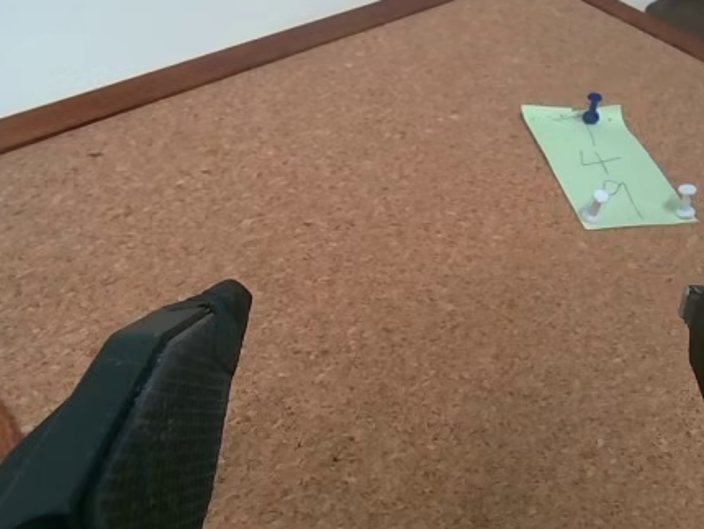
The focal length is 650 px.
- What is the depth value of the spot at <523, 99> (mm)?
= 292
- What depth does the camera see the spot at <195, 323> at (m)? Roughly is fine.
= 0.09
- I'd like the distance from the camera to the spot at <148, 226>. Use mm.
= 220
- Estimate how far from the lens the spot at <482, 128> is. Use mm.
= 272
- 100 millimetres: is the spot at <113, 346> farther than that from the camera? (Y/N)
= N
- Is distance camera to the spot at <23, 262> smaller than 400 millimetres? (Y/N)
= Y
